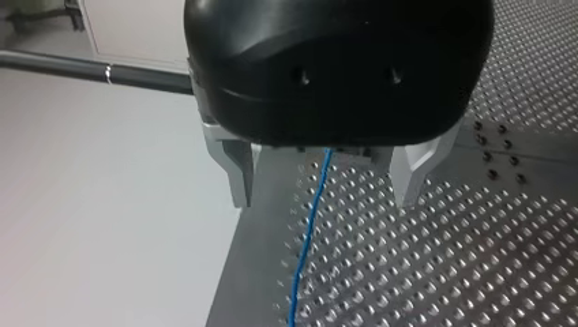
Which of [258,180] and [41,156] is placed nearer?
[258,180]

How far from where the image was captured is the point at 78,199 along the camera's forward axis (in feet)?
4.295

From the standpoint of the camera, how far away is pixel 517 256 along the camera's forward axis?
376 mm

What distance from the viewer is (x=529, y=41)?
71.7 centimetres

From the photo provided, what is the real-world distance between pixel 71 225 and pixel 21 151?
0.429 metres

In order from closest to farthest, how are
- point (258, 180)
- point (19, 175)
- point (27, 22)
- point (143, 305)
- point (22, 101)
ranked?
point (258, 180) < point (143, 305) < point (19, 175) < point (22, 101) < point (27, 22)

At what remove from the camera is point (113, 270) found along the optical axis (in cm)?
113.9

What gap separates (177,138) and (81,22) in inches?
37.95

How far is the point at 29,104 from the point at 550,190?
181.2 cm

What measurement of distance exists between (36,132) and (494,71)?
5.049 feet

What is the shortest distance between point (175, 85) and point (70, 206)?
2.910 ft

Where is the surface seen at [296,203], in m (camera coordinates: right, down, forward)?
(0.003, 0.027, 0.406)

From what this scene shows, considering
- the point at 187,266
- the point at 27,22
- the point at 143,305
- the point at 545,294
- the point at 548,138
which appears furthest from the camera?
the point at 27,22

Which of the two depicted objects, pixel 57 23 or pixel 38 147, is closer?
pixel 38 147

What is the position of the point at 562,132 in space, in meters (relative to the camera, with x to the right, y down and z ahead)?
(0.339, -0.055, 0.524)

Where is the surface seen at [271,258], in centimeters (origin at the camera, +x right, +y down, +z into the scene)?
(-1.9, 7.1, 35.8)

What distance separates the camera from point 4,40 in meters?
1.916

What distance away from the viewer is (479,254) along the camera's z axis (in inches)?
14.77

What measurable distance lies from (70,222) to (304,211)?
42.78 inches

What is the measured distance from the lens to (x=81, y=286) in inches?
43.06

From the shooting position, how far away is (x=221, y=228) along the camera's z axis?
50.17 inches

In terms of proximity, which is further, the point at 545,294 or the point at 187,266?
the point at 187,266

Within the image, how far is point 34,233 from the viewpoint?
47.39 inches
